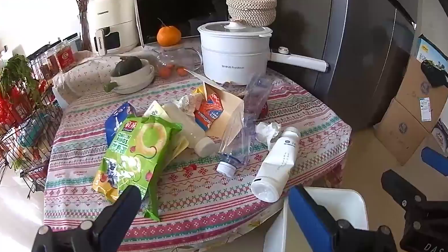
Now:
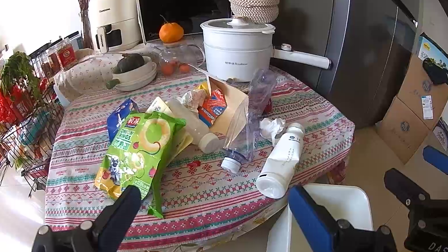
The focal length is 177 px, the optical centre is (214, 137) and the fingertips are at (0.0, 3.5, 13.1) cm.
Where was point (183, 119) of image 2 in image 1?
[179, 124]
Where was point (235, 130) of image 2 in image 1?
[231, 134]
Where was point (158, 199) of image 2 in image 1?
[155, 202]
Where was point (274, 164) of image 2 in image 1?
[268, 169]
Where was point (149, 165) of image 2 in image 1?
[145, 169]
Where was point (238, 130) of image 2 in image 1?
[233, 134]
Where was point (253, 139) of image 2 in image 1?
[248, 143]
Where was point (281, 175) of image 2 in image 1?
[275, 179]
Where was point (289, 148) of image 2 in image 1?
[284, 153]
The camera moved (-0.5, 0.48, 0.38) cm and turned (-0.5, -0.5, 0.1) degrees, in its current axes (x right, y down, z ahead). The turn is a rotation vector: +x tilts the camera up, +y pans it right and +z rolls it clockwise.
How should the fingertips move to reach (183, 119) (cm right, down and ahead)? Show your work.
In image 1: (179, 124)
Lens distortion: small
Without the rotation = (179, 124) rotated by (0.5, 0.5, -0.1) degrees = (181, 123)
Parallax in y = 123 - 119 = 4 px, too small to triangulate
Depth by eye: about 30.4 cm
Right of the camera: about -5.5 cm
Down from the camera: about -3.2 cm
Offset = (right, down, depth) - fingertips = (-5.5, -3.2, 30.4) - (0.0, 3.5, 13.1) = (-5.5, -6.7, 17.3) cm
Between the fingers? no
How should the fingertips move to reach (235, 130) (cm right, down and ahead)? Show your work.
In image 1: (231, 134)
Lens distortion: small
Without the rotation = (231, 134) rotated by (0.5, 0.5, -0.1) degrees = (233, 132)
Parallax in x = 233 - 235 = -2 px, too small to triangulate
Depth by eye: about 32.5 cm
Right of the camera = (x - centre x) * depth / focal length = (235 - 214) * 32.5 / 177 = 3.9 cm
Down from the camera = (y - centre y) * depth / focal length = (130 - 137) * 32.5 / 177 = -1.3 cm
Offset = (right, down, depth) - fingertips = (3.9, -1.3, 32.5) - (0.0, 3.5, 13.1) = (3.9, -4.8, 19.4) cm
Between the fingers? no
